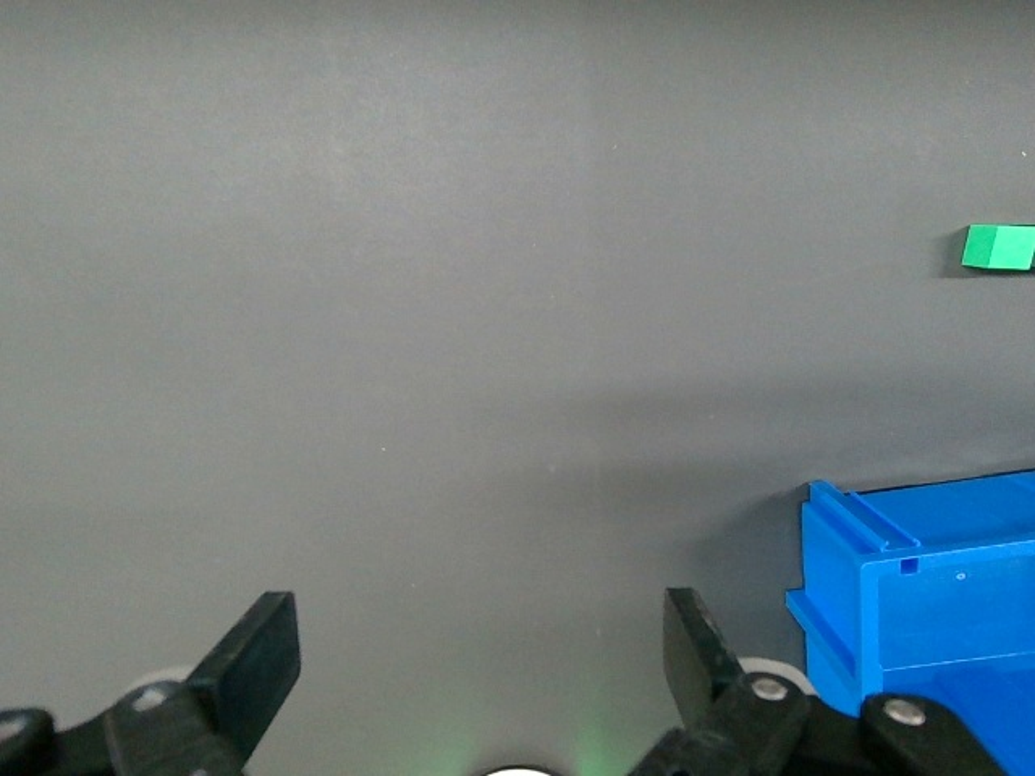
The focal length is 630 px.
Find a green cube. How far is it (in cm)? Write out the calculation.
Location: (996, 246)
Edges: (998, 225), (998, 269)
Span in the image = 269 - 225 = 44 px
True span ~ 3.7 cm
Distance from the camera = focal length * true span / span in the image = 630 * 3.7 / 44 = 53.0 cm
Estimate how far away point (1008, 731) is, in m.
0.567
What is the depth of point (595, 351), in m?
0.570
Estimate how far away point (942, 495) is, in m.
0.574
